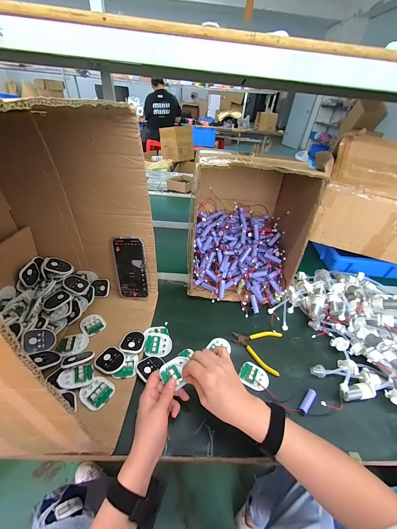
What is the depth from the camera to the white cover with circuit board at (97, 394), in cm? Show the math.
Edges: (84, 405), (108, 380)
Physical span across the view ≈ 6.4 cm
Span in pixels = √((108 - 84)² + (405 - 380)²) = 35 px
Focal length ≈ 220 px
Distance = focal length · physical span / span in pixels = 220 · 6.4 / 35 = 40.2 cm
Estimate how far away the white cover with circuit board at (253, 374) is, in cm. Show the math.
Edges: (240, 369), (268, 385)
Physical span across the view ≈ 6.8 cm
Span in pixels = √((268 - 240)² + (385 - 369)²) = 32 px
Distance = focal length · physical span / span in pixels = 220 · 6.8 / 32 = 46.8 cm
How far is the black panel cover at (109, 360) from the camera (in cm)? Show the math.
Edges: (120, 350), (100, 371)
Physical span across the view ≈ 5.9 cm
Span in pixels = √((120 - 100)² + (371 - 350)²) = 29 px
Distance = focal length · physical span / span in pixels = 220 · 5.9 / 29 = 44.8 cm
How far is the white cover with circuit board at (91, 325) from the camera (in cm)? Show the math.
Edges: (81, 332), (103, 318)
Physical span across the view ≈ 5.9 cm
Span in pixels = √((103 - 81)² + (332 - 318)²) = 26 px
Distance = focal length · physical span / span in pixels = 220 · 5.9 / 26 = 49.9 cm
